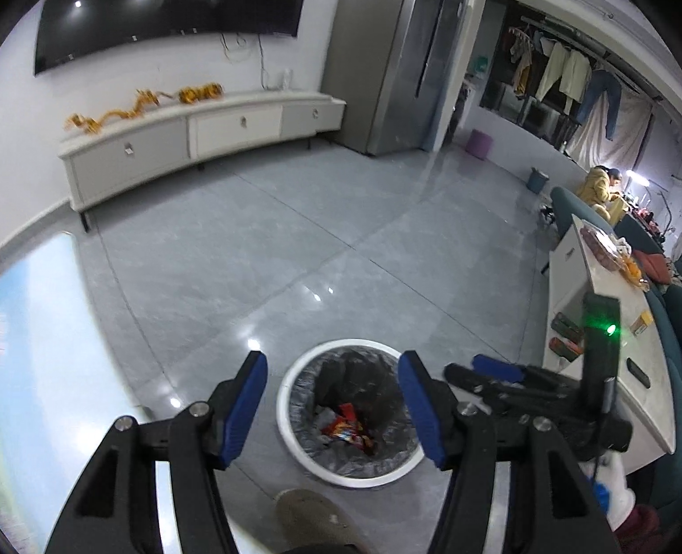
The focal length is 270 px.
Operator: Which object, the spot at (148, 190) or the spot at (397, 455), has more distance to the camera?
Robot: spot at (148, 190)
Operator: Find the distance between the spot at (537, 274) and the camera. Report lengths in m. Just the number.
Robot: 1.30
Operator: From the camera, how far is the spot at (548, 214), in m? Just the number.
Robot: 2.09
